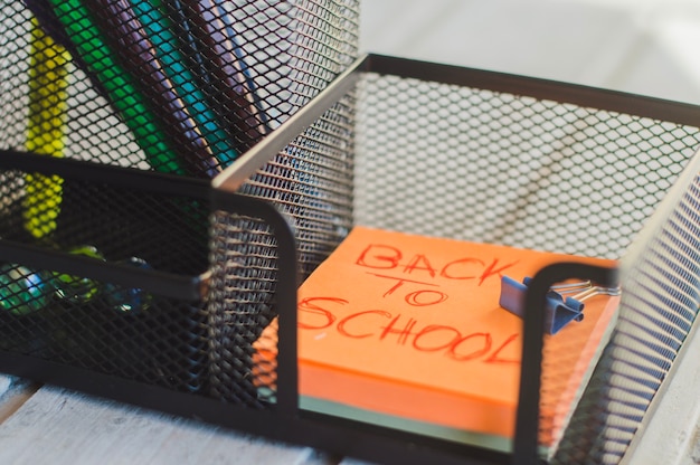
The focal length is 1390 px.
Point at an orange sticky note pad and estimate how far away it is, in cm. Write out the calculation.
Position in the image: (434, 334)
Edges: (273, 324), (595, 354)
Apparent size = √((595 − 273)² + (354 − 324)²) = 323 px
Actual size ≈ 7.5 cm
Distance = focal length × actual size / apparent size = 1390 × 7.5 / 323 = 32.3 cm
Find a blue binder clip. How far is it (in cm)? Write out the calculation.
Position in the image: (554, 301)
Edges: (499, 300), (618, 293)
Apparent size = √((618 − 499)² + (300 − 293)²) = 119 px
Actual size ≈ 2.9 cm
Distance = focal length × actual size / apparent size = 1390 × 2.9 / 119 = 33.9 cm
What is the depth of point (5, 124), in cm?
39.5
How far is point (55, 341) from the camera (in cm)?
33.5
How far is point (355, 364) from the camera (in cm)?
30.8
